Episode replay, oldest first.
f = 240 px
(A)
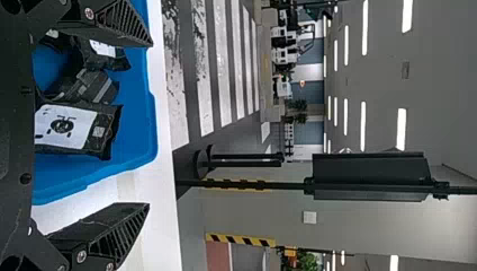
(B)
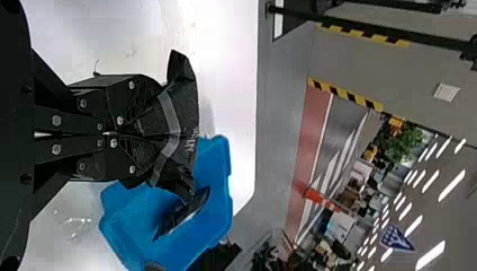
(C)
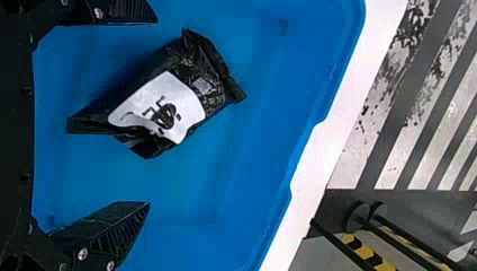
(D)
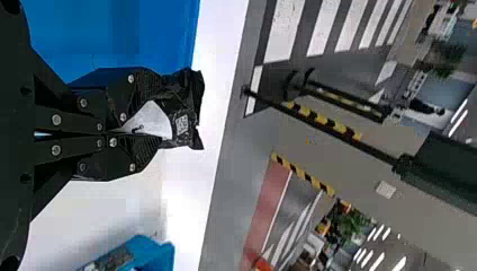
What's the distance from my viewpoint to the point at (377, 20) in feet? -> ~12.0ft
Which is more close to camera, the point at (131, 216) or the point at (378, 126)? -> the point at (131, 216)
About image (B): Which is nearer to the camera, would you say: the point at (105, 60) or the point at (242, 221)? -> the point at (105, 60)
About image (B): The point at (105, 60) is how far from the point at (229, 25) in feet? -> ~0.7ft
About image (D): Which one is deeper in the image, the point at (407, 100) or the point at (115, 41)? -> the point at (407, 100)
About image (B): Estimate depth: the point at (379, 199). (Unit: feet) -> ~29.4ft
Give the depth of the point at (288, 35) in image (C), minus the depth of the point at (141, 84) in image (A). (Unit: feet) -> -0.5ft
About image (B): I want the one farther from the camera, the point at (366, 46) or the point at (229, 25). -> the point at (366, 46)
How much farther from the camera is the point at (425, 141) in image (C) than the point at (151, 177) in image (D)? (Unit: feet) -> 6.6ft
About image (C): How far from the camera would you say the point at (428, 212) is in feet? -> ~10.9ft
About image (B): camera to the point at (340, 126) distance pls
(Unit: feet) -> ~15.4ft
